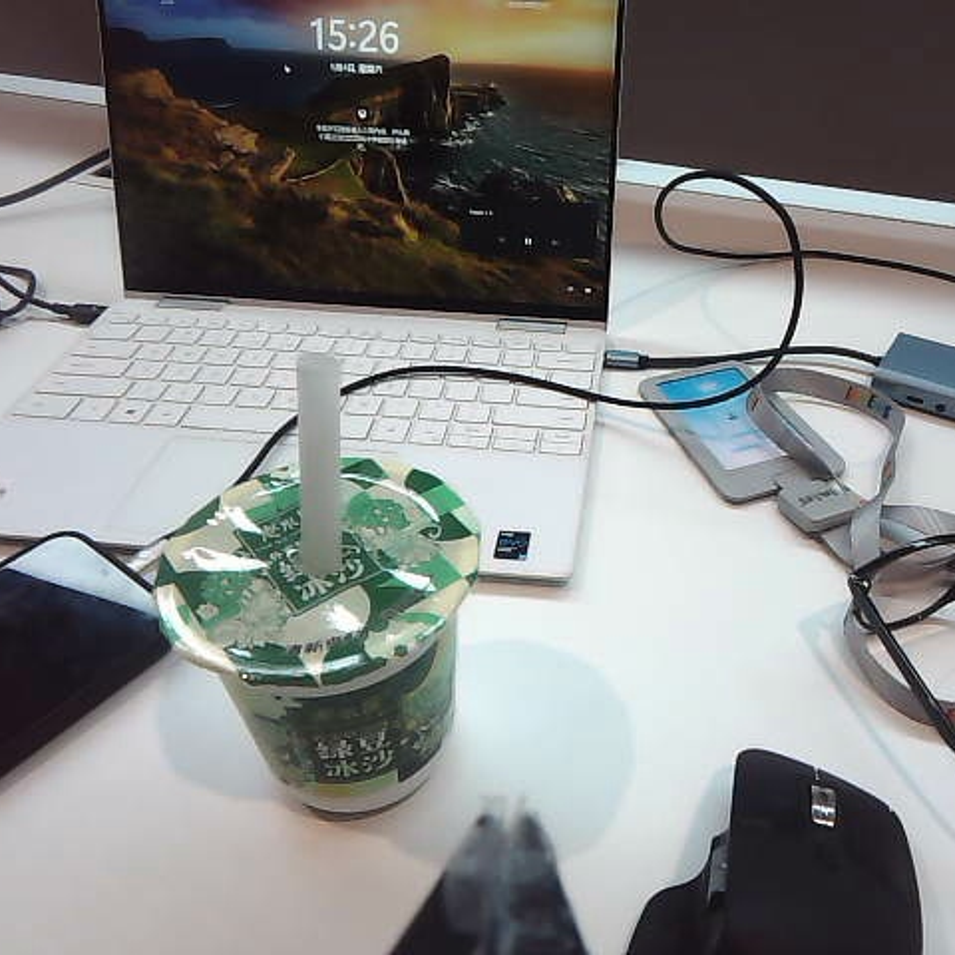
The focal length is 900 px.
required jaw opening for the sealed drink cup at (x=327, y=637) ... 3.3 in.
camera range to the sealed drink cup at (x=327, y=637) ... 9.3 in.
